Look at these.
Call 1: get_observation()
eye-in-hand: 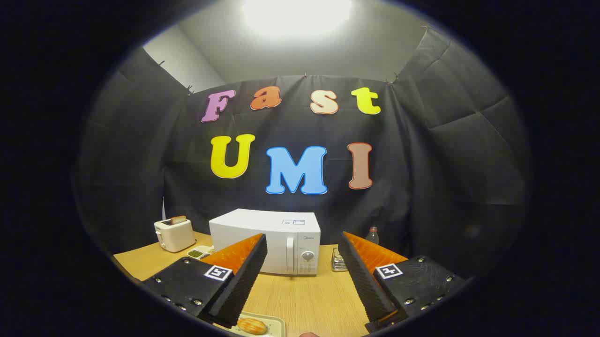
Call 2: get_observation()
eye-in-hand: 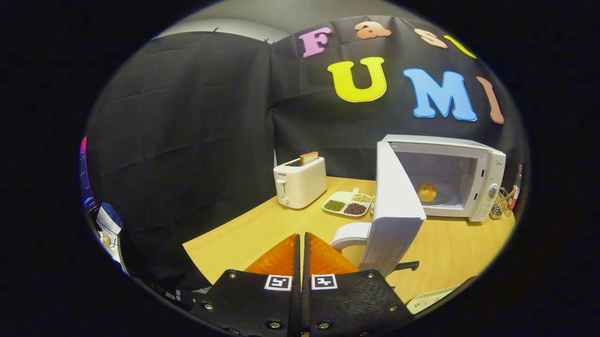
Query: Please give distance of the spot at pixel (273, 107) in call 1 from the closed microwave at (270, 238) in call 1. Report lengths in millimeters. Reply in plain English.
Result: Looks like 879 millimeters.
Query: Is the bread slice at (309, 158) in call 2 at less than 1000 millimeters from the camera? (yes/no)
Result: Yes
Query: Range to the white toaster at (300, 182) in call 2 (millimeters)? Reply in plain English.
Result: Around 496 millimeters.
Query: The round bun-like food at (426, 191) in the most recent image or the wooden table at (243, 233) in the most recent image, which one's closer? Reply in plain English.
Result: The round bun-like food, by the look of it.
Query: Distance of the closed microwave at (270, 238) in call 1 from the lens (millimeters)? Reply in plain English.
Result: About 452 millimeters.
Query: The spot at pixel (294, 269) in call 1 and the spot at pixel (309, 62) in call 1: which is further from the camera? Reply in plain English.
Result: the spot at pixel (309, 62) in call 1
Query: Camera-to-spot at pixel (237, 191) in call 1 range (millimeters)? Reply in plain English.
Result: Depth: 858 millimeters.
